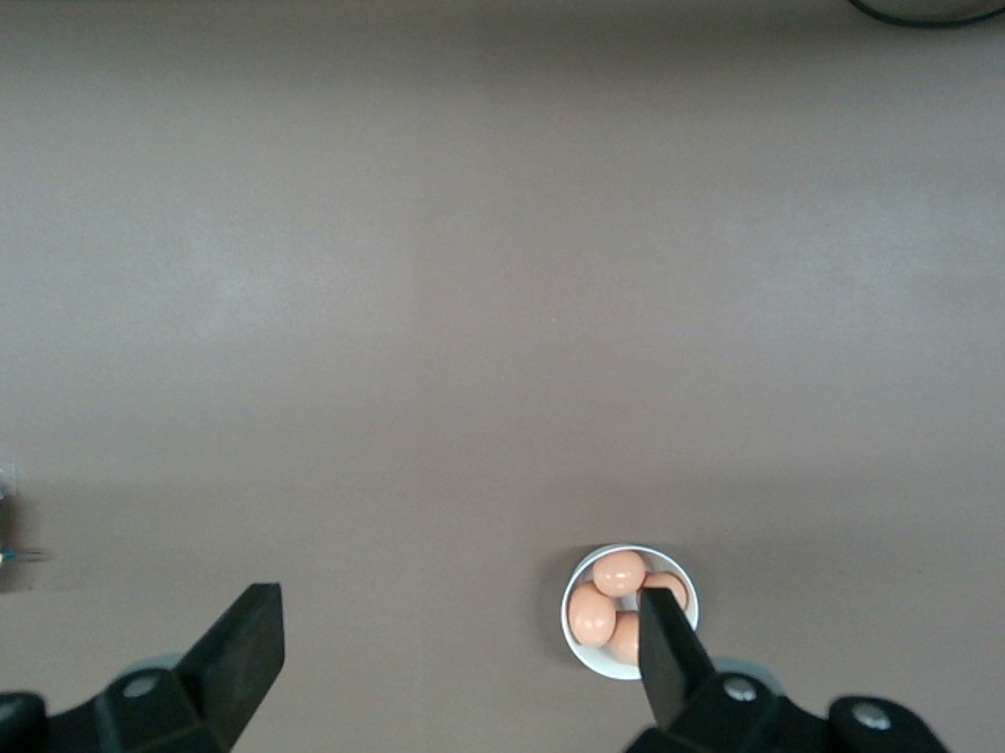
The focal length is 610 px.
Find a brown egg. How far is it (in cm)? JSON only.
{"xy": [591, 611], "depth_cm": 52.1}
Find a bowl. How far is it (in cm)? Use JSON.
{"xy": [599, 659], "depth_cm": 52.3}
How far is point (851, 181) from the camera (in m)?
0.548
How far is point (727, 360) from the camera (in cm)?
55.5
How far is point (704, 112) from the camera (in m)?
0.545
